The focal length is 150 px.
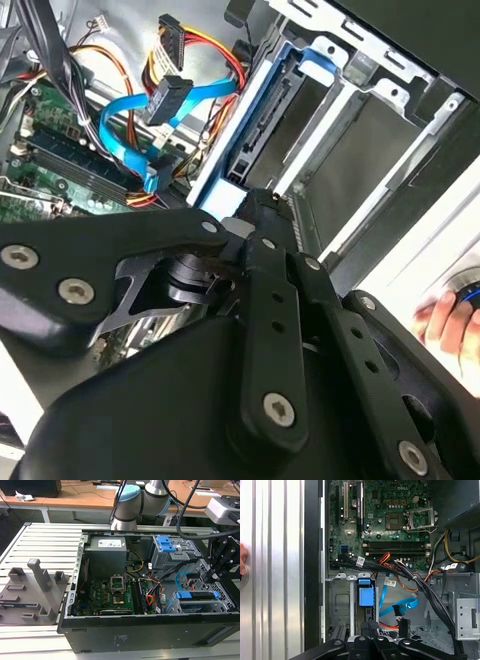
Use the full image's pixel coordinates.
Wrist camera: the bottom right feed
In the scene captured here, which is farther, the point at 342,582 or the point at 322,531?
the point at 342,582

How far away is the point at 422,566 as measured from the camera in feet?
1.186

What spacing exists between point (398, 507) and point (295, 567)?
29.7cm

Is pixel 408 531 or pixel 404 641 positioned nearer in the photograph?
pixel 404 641

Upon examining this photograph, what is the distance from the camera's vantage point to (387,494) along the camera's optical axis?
1.197 feet

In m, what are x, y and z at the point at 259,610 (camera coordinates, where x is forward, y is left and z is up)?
(0.370, 0.250, -0.098)

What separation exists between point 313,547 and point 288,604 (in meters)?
0.236

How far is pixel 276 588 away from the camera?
14.67 inches

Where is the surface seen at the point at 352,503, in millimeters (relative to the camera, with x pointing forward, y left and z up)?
(355, 15, 162)

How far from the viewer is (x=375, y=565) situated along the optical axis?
0.285m

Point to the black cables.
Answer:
(420, 586)

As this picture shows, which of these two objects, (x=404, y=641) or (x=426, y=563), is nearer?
(x=404, y=641)

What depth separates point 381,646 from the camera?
0.329ft

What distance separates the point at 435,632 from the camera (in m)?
0.343

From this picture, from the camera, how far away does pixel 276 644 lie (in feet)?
1.212

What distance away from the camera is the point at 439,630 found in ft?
1.071

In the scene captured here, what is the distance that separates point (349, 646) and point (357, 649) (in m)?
0.014

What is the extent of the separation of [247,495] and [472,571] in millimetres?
586
